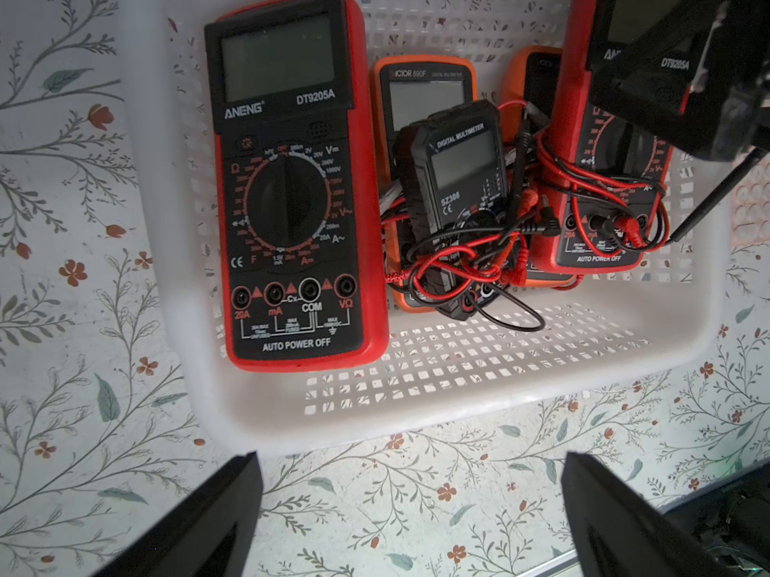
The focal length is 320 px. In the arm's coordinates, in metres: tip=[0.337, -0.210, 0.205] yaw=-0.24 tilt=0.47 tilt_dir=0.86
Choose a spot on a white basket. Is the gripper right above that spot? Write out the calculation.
White basket: at (636, 321)
Going straight down, the gripper lands at: (357, 339)
Error right in the picture ≈ 0.234 m
Error up in the picture ≈ 0.013 m
Picture right, in the arm's axes = (cos(yaw), sin(yaw)) = (cos(-0.24), sin(-0.24)) = (0.971, -0.238)
Picture up, in the arm's axes = (-sin(yaw), cos(yaw)) = (0.238, 0.971)
Move = error right · picture right + error up · picture up = 0.234 · (0.971, -0.238) + 0.013 · (0.238, 0.971) = (0.230, -0.043) m
Goal = tip + move = (0.337, -0.210) + (0.230, -0.043) = (0.567, -0.253) m
Distance to move = √(0.230² + (-0.043)²) = 0.234 m
Lined up (within 0.02 m)? 0.234 ≥ 0.02, so no
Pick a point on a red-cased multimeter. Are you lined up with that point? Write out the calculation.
Red-cased multimeter: at (303, 279)
Going straight down, the gripper lands at: (357, 339)
Error right in the picture ≈ -0.035 m
Error up in the picture ≈ 0.051 m
Picture right, in the arm's axes = (cos(yaw), sin(yaw)) = (cos(-0.24), sin(-0.24)) = (0.971, -0.238)
Picture up, in the arm's axes = (-sin(yaw), cos(yaw)) = (0.238, 0.971)
Move = error right · picture right + error up · picture up = -0.035 · (0.971, -0.238) + 0.051 · (0.238, 0.971) = (-0.022, 0.058) m
Goal = tip + move = (0.337, -0.210) + (-0.022, 0.058) = (0.315, -0.152) m
Distance to move = √((-0.022)² + 0.058²) = 0.062 m
Lined up (within 0.02 m)? 0.062 ≥ 0.02, so no
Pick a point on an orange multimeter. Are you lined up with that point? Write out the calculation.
Orange multimeter: at (418, 85)
Going straight down, the gripper lands at: (357, 339)
Error right in the picture ≈ 0.040 m
Error up in the picture ≈ 0.176 m
Picture right, in the arm's axes = (cos(yaw), sin(yaw)) = (cos(-0.24), sin(-0.24)) = (0.971, -0.238)
Picture up, in the arm's axes = (-sin(yaw), cos(yaw)) = (0.238, 0.971)
Move = error right · picture right + error up · picture up = 0.040 · (0.971, -0.238) + 0.176 · (0.238, 0.971) = (0.081, 0.161) m
Goal = tip + move = (0.337, -0.210) + (0.081, 0.161) = (0.418, -0.049) m
Distance to move = √(0.081² + 0.161²) = 0.180 m
Lined up (within 0.02 m)? 0.180 ≥ 0.02, so no
